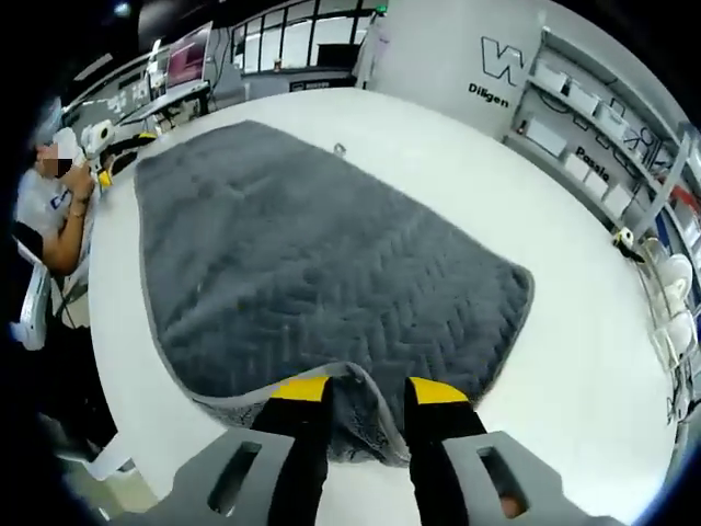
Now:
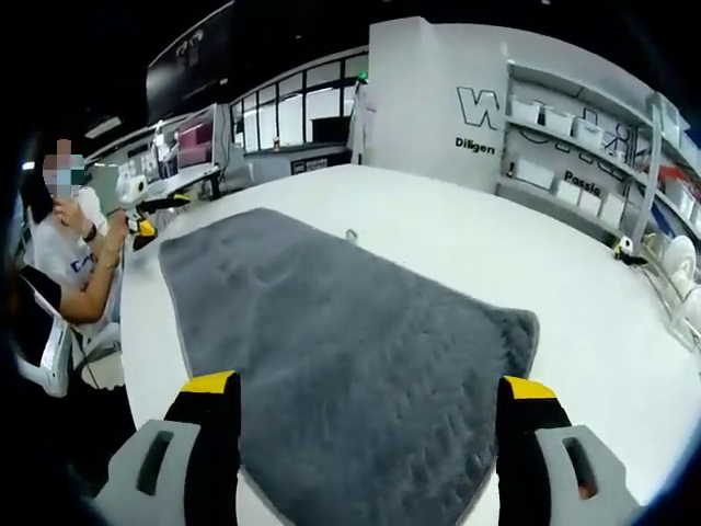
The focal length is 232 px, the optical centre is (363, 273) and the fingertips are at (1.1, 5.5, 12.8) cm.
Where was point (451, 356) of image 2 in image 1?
[438, 289]
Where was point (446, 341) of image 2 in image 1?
[433, 271]
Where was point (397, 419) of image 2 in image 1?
[366, 352]
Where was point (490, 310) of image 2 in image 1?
[484, 251]
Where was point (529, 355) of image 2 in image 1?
[522, 311]
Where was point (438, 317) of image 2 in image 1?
[426, 244]
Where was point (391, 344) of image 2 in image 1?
[368, 265]
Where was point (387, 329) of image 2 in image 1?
[366, 247]
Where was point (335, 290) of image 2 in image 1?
[313, 200]
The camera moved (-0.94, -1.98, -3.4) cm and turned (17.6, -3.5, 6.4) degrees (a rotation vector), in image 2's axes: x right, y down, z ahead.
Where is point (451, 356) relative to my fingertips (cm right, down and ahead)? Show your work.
Same point in image 1: (438, 289)
Lens distortion: too large to triangulate
Depth ≈ 22.1 cm
Right of the camera ≈ 9.3 cm
Down from the camera ≈ 8.8 cm
From the fingertips = (right, down, depth) - fingertips = (9.3, 8.8, 22.1) - (1.1, 5.5, 12.8) = (8.2, 3.3, 9.3) cm
Would the fingertips close on that exact spot? no
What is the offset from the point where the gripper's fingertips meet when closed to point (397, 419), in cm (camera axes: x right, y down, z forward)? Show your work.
Same point in image 1: (366, 352)
Lens distortion: too large to triangulate
Depth ≈ 17.2 cm
Right of the camera ≈ 2.9 cm
Down from the camera ≈ 12.7 cm
From the fingertips = (right, down, depth) - fingertips = (2.9, 12.7, 17.2) - (1.1, 5.5, 12.8) = (1.8, 7.2, 4.4) cm
Would the fingertips close on that exact spot? no
